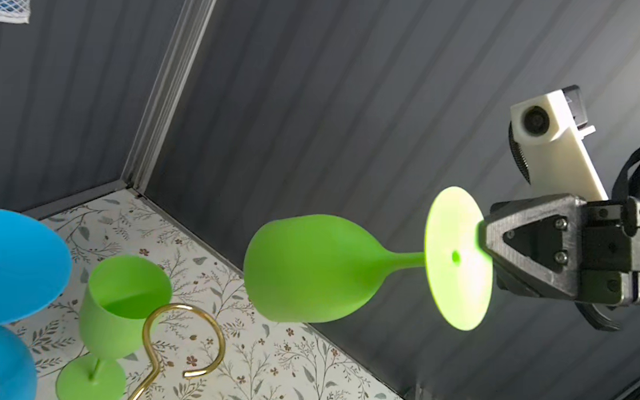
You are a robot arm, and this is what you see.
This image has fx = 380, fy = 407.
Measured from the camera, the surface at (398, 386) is 81.0cm away.
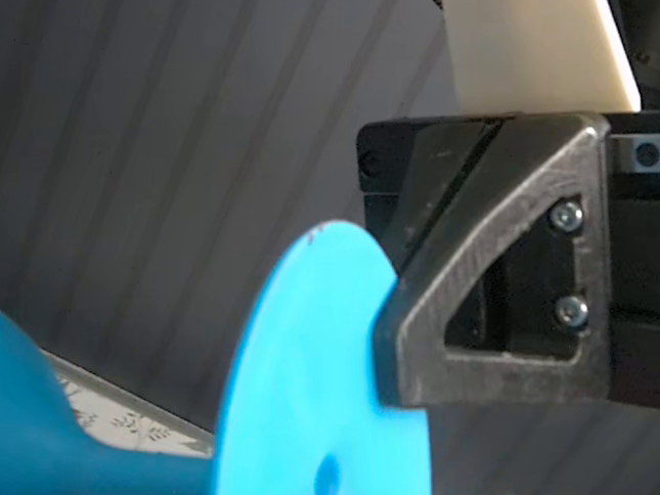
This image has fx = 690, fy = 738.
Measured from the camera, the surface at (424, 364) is 12.4cm away.
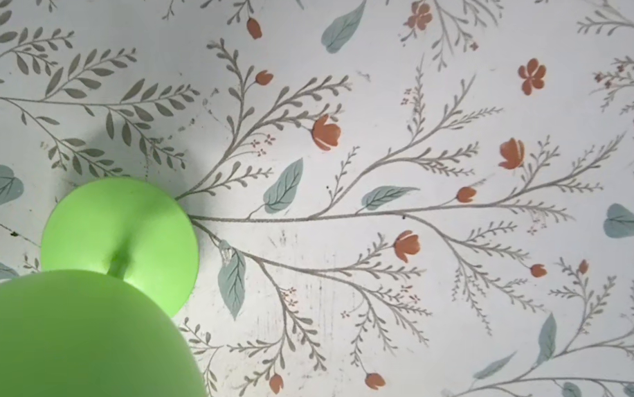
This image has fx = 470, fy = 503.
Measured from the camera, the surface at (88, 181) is 22.2cm away.
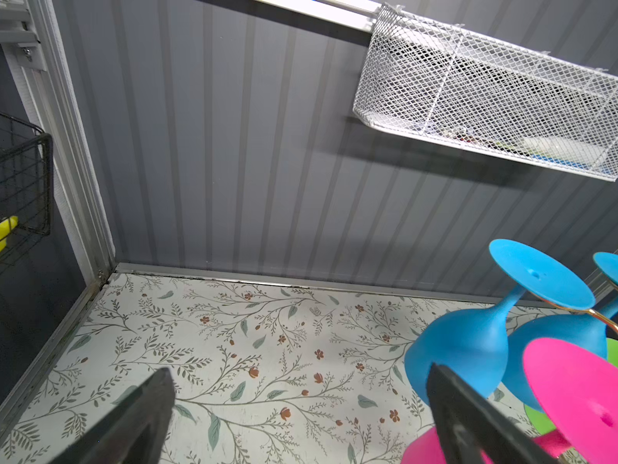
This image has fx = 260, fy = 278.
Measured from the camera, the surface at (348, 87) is 40.2cm away.
